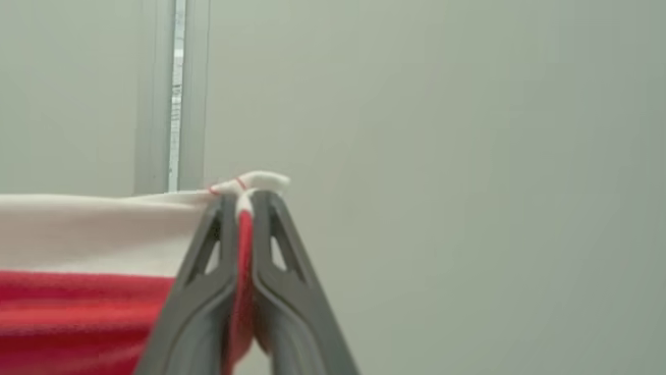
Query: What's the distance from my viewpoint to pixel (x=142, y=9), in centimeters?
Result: approx. 51.1 centimeters
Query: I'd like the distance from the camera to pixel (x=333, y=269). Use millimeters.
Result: approx. 526 millimeters
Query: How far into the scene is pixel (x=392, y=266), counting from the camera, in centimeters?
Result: approx. 52.9 centimeters
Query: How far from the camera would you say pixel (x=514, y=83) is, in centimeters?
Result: approx. 53.7 centimeters
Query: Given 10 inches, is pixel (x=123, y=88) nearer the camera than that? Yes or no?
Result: no
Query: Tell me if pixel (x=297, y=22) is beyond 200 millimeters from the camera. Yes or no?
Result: yes
